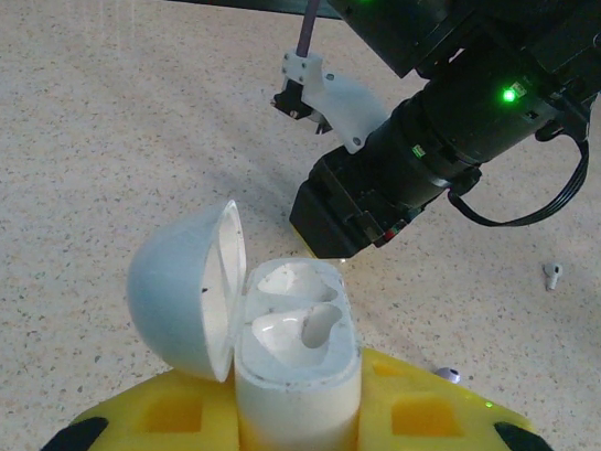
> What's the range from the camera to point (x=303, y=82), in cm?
It's about 27.7 cm away.
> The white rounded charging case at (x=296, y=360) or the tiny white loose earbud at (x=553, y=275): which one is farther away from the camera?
My answer is the tiny white loose earbud.
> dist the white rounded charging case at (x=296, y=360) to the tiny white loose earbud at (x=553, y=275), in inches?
Around 16.1 in.
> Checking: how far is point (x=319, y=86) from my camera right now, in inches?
Its depth is about 10.9 in.
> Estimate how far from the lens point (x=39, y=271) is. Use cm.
Somewhere near 27.9 cm.
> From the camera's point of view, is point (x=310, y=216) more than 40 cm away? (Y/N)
N
